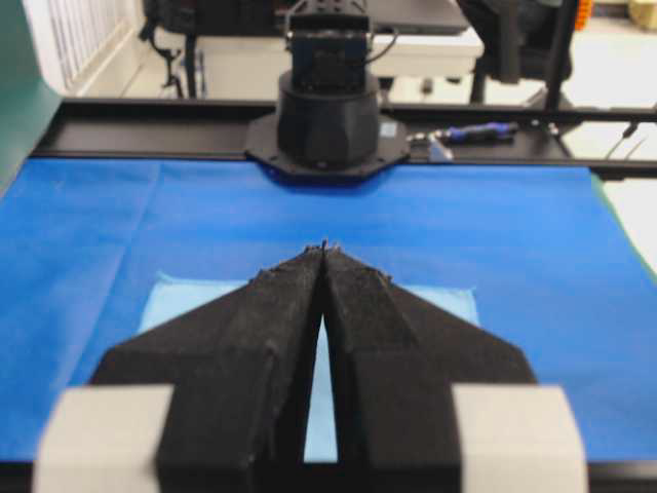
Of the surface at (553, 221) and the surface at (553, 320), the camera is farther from the surface at (553, 221).
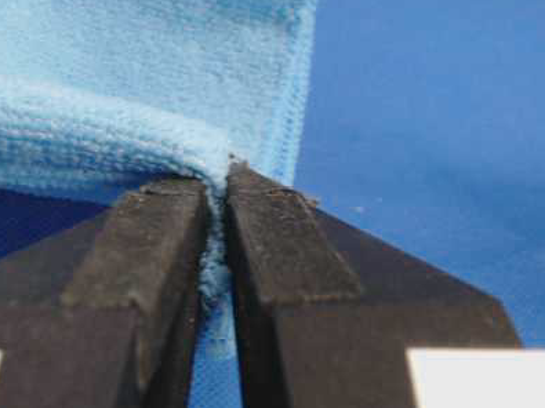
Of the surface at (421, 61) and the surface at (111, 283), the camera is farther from the surface at (421, 61).
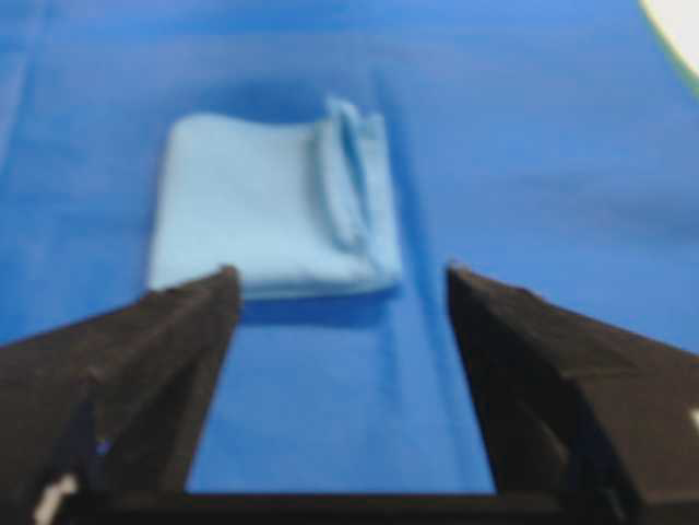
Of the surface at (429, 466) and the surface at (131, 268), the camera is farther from the surface at (131, 268).
